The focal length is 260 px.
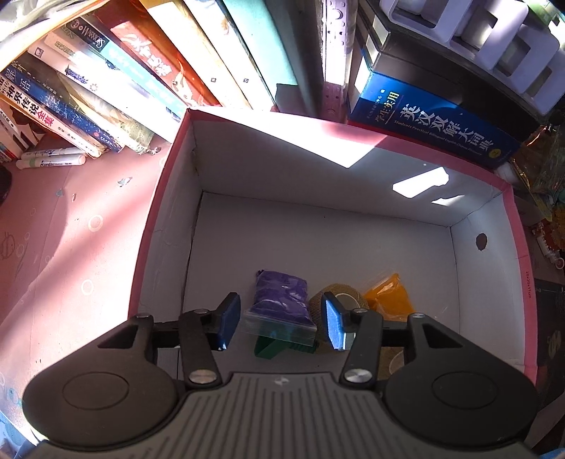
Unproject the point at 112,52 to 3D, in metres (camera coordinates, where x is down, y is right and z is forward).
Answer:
(-0.152, -0.140, 0.147)

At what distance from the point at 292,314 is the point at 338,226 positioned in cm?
10.8

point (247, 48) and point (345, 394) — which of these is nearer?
point (345, 394)

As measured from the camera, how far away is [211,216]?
0.232 m

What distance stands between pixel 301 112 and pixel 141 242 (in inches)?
6.95

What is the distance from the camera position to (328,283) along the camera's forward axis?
0.742 ft

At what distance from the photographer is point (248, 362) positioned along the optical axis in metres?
0.193

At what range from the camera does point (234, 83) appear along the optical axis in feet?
0.632

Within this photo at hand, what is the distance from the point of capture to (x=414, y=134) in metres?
0.227

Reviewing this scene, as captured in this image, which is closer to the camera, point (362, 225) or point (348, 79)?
point (348, 79)

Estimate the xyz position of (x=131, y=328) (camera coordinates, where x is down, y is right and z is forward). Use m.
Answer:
(0.034, -0.054, 0.081)

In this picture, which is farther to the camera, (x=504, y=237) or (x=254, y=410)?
(x=504, y=237)

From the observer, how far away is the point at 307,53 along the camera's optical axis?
18.9 cm

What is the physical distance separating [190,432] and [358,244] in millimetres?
227

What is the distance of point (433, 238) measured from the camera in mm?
260

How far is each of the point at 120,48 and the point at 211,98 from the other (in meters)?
0.099

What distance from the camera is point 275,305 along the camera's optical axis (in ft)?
0.575

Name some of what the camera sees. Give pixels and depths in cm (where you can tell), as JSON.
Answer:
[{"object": "blue dictionary", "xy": [434, 123], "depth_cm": 20.9}, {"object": "green block", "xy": [268, 347], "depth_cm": 17.5}, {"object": "purple sand bag", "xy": [280, 300], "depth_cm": 17.9}, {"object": "orange bag", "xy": [386, 298], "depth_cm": 21.2}, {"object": "tape roll", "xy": [340, 298]}, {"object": "pink box", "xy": [161, 197], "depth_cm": 12.6}]
